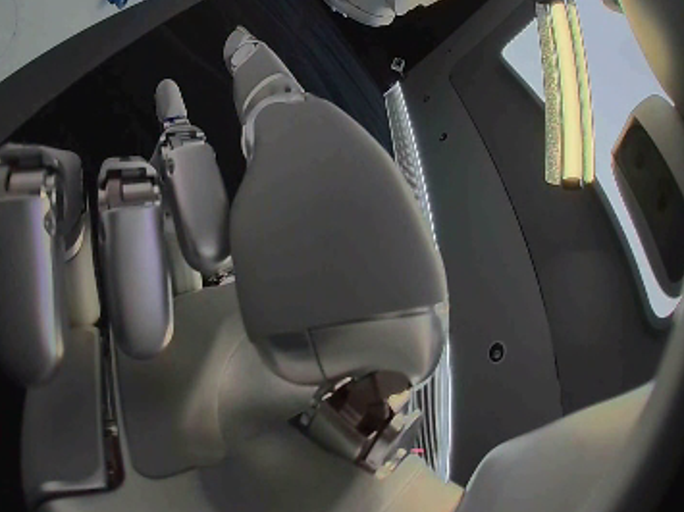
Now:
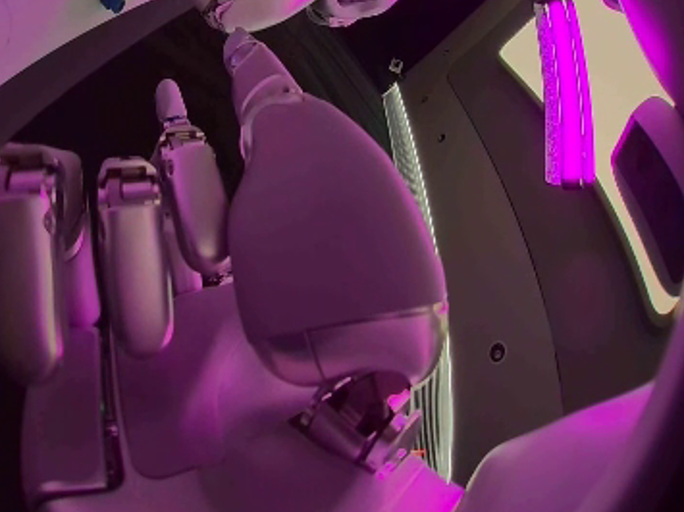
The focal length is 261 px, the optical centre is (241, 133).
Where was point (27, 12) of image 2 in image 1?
[33, 6]
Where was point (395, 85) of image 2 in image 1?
[397, 84]
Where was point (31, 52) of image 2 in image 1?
[36, 46]
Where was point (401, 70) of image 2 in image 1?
[403, 69]
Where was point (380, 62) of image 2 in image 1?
[382, 61]
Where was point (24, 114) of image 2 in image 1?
[28, 107]
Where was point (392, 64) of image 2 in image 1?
[394, 63]
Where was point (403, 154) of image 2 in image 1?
[405, 155]
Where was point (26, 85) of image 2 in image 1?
[30, 79]
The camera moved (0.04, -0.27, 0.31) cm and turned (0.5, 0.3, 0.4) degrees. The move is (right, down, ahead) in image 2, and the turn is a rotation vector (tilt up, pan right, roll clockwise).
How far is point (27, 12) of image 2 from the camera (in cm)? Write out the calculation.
Same point in image 1: (33, 6)
Lens distortion: too large to triangulate
Depth by eye ~ 15.4 cm
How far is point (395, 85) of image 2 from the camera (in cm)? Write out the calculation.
Same point in image 1: (397, 84)
Lens distortion: too large to triangulate
Depth by eye ~ 290.7 cm
